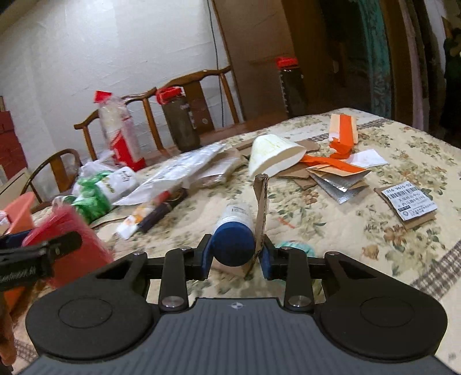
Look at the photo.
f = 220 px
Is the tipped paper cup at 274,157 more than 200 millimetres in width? No.
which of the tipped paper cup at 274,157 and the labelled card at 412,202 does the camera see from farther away The tipped paper cup.
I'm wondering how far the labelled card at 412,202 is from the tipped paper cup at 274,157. ~0.198 metres.
